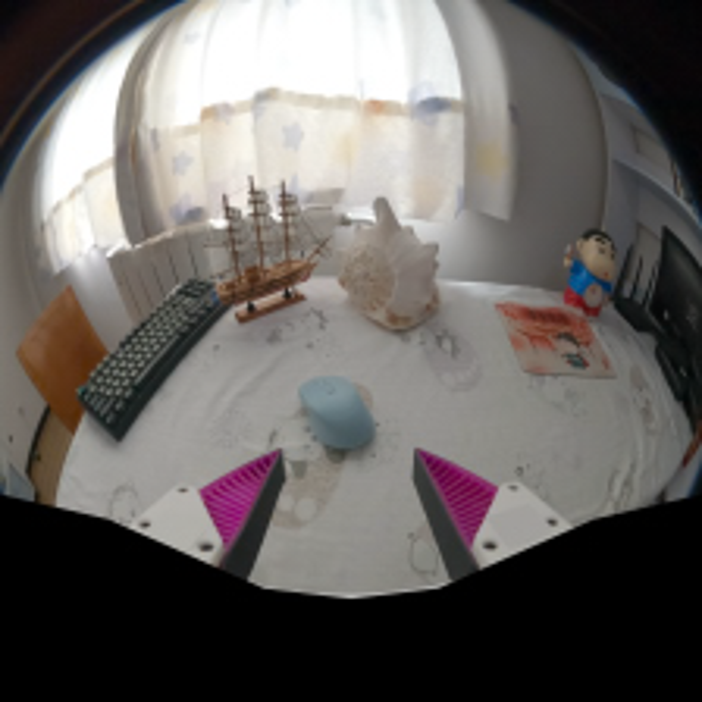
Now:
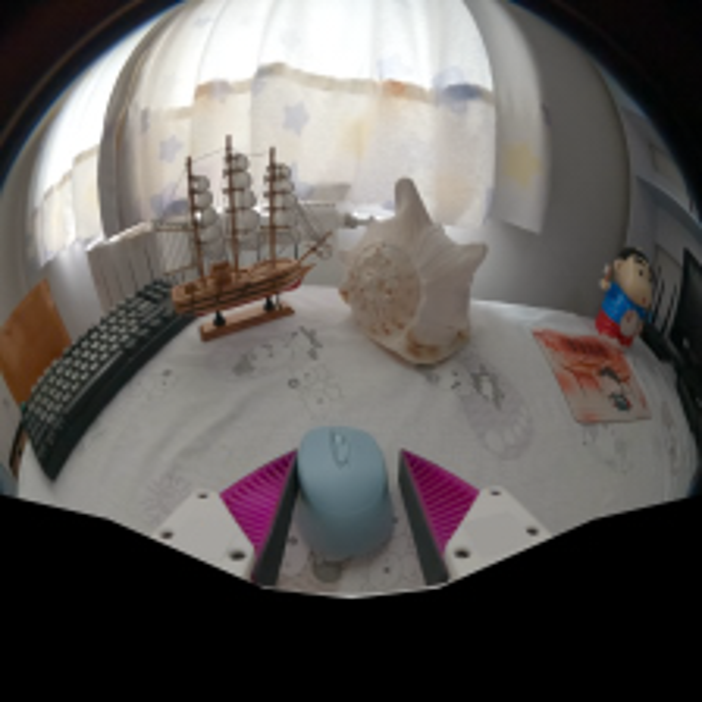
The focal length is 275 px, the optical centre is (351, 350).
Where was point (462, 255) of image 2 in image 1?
[421, 252]
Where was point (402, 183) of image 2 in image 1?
[379, 201]
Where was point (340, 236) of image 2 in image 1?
[337, 235]
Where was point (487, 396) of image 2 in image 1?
[446, 350]
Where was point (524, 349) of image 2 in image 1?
[484, 317]
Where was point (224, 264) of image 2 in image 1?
[253, 267]
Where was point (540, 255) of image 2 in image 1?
[515, 238]
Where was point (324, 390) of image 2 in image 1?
[330, 349]
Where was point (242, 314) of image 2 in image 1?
[267, 303]
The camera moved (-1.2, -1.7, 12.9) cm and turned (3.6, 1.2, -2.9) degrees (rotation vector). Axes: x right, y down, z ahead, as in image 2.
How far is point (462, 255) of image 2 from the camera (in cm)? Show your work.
Match in image 1: (421, 252)
Lens distortion: too large to triangulate
Depth by eye ≈ 24.9 cm
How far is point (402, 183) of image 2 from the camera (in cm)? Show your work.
Match in image 1: (379, 201)
Lens distortion: too large to triangulate
Depth by eye ≈ 26.0 cm
